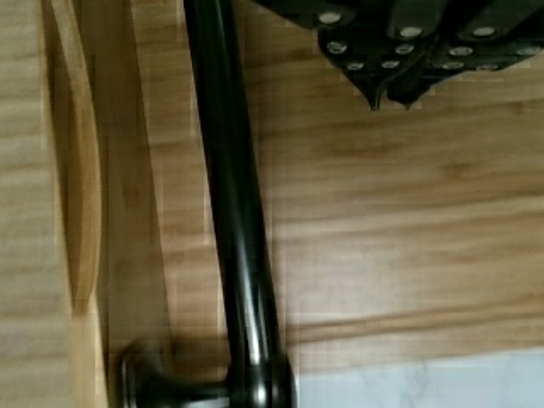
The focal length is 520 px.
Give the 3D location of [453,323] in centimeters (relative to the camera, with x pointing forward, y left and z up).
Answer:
(26.9, -9.3, -6.2)

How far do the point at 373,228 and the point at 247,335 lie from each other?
0.318ft

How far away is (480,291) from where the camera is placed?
270 mm

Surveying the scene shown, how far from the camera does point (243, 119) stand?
0.759ft

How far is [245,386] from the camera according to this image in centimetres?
21.1

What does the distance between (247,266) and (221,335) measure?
7.3 cm

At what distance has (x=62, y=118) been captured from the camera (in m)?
0.205

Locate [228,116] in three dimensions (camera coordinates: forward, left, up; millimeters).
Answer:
(228, 19, 38)

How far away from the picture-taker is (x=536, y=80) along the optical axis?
0.277m

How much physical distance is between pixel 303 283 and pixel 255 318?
6.4 centimetres

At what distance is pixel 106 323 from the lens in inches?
7.75

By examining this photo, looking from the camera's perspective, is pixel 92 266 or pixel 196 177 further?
pixel 196 177

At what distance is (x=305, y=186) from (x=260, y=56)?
76 millimetres

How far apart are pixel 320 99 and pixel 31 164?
0.161 m

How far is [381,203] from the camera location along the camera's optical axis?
10.90 inches

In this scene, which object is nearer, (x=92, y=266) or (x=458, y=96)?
(x=92, y=266)

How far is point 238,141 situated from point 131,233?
6.6 cm

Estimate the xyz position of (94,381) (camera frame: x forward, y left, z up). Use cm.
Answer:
(18.7, 6.2, -6.2)

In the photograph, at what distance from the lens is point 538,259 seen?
0.882 feet

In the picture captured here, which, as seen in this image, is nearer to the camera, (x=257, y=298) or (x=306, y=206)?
(x=257, y=298)

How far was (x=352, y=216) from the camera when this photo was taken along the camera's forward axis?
277 mm
